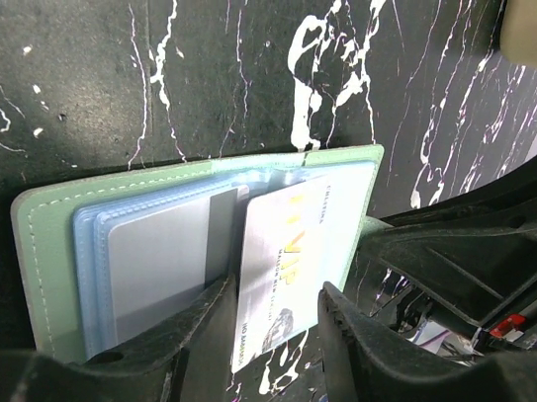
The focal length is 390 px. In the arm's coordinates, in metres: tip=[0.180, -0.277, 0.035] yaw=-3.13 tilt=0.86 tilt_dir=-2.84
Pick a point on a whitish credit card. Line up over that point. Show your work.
Whitish credit card: at (279, 290)
Going straight down, the gripper lands at: (257, 277)
Offset right in the picture ~ 0.013 m
Offset up in the picture ~ -0.017 m
Picture right, in the arm's axes = (cos(yaw), sin(yaw)) = (cos(-3.13), sin(-3.13)) = (-1.000, -0.012)
Picture up, in the arm's axes = (-sin(yaw), cos(yaw)) = (0.012, -1.000)
Move = offset right * picture right + offset up * picture up = 0.013 * (-1.000, -0.012) + (-0.017) * (0.012, -1.000) = (-0.013, 0.017) m
Target = tip + move = (0.180, -0.277) + (-0.013, 0.017) = (0.167, -0.260) m
Length of the move = sqrt((-0.013)**2 + 0.017**2) = 0.021 m
Lined up to begin with (within 0.02 m)? 0.021 >= 0.02, so no
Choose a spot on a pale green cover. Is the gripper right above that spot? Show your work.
Pale green cover: at (44, 209)
Going straight down, the gripper lands at: (257, 277)
Offset right in the picture ~ -0.059 m
Offset up in the picture ~ 0.058 m
Picture right, in the arm's axes = (cos(yaw), sin(yaw)) = (cos(-3.13), sin(-3.13)) = (-1.000, -0.012)
Picture up, in the arm's axes = (-sin(yaw), cos(yaw)) = (0.012, -1.000)
Move = offset right * picture right + offset up * picture up = -0.059 * (-1.000, -0.012) + 0.058 * (0.012, -1.000) = (0.060, -0.057) m
Target = tip + move = (0.180, -0.277) + (0.060, -0.057) = (0.240, -0.334) m
Length of the move = sqrt(0.060**2 + (-0.057)**2) = 0.083 m
Lined up (within 0.02 m)? 0.083 >= 0.02, so no
